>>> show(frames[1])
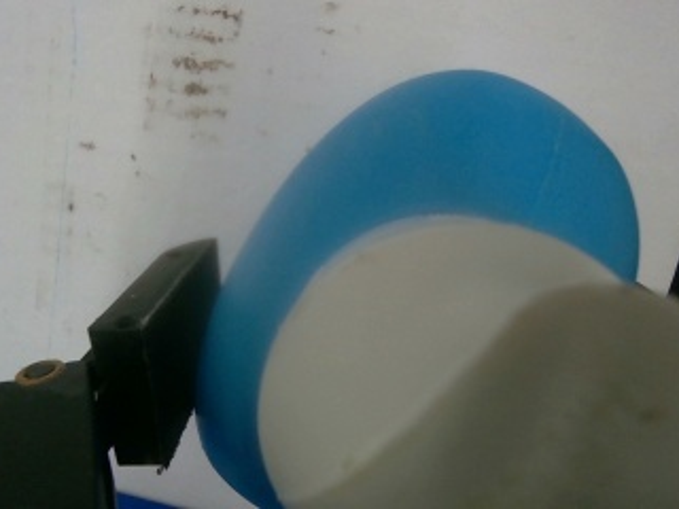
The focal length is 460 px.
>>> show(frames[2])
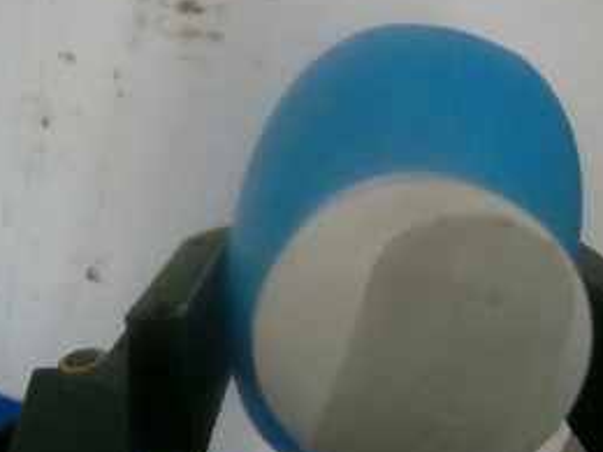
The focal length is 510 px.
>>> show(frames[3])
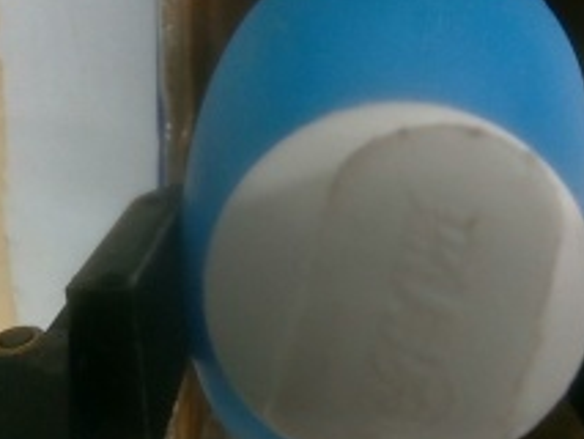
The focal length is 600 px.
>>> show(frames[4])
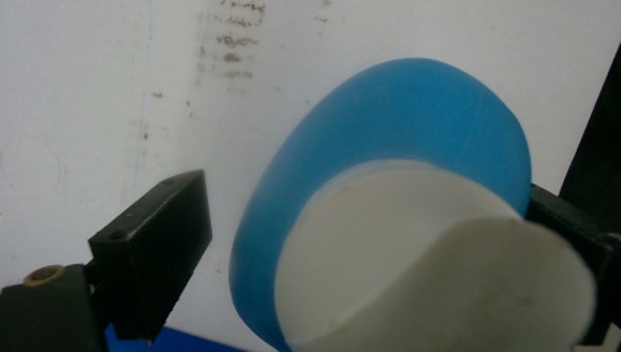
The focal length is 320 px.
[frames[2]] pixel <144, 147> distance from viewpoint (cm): 23.9
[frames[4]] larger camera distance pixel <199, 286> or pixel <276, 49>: pixel <199, 286>
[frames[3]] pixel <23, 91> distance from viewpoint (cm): 28.2
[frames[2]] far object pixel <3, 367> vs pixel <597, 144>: pixel <3, 367>
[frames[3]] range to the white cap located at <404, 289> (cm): 6.8
